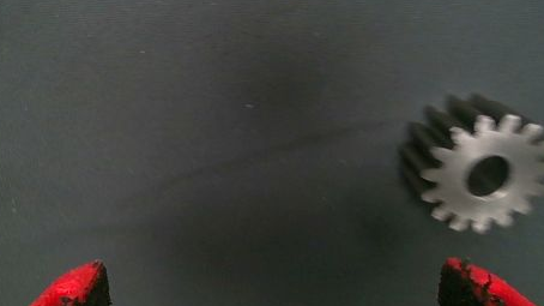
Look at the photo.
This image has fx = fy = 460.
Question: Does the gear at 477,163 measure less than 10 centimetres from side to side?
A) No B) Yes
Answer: B) Yes

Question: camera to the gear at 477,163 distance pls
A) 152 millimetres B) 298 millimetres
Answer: A) 152 millimetres

